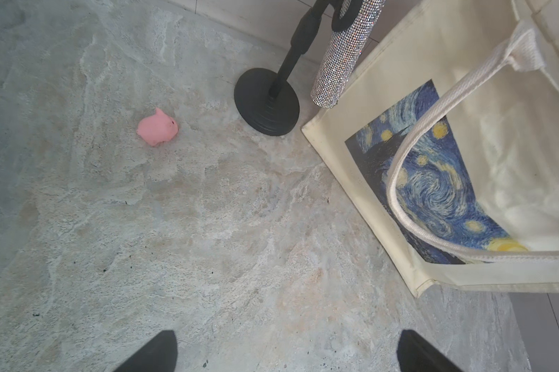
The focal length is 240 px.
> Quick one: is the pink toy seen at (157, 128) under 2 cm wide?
no
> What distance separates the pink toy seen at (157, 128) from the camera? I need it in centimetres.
It's about 29 cm away.
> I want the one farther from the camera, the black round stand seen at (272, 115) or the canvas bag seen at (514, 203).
The black round stand is further away.
